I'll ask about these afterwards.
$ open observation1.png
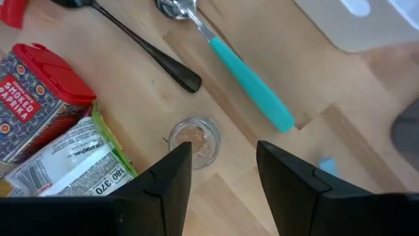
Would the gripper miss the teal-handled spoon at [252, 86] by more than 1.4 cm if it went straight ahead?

Yes

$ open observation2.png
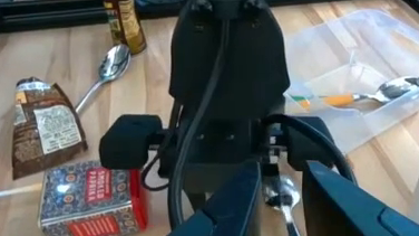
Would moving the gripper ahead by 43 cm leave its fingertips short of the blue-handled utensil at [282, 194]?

No

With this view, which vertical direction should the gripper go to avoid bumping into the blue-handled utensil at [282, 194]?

Up

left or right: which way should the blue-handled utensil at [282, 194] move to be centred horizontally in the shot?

Left

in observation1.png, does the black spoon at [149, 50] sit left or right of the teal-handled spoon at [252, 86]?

Left

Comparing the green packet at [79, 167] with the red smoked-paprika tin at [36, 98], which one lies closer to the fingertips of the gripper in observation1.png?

The green packet

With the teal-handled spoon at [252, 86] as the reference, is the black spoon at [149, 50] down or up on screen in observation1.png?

Up

